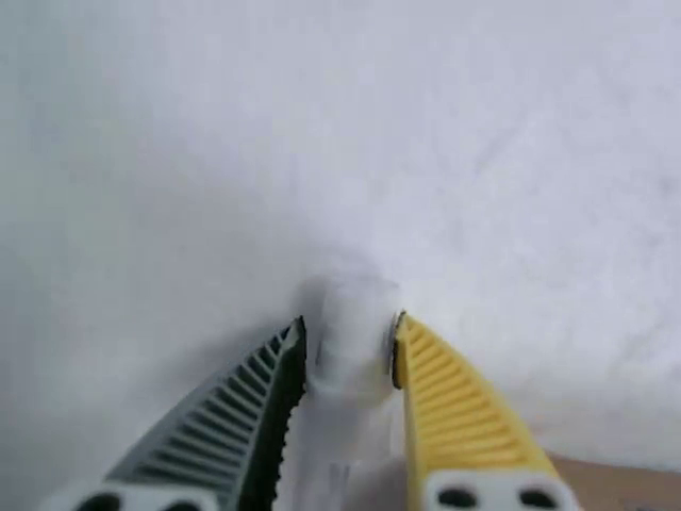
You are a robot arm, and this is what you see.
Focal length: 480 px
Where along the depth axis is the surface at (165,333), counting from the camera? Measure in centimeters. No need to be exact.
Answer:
about 13cm
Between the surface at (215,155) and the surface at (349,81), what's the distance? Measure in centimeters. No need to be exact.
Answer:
about 4cm
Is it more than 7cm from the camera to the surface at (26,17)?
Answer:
yes
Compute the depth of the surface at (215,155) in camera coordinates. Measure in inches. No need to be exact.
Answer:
about 5in
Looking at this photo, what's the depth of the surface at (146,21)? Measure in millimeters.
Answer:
about 117mm
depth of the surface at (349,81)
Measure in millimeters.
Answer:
about 121mm
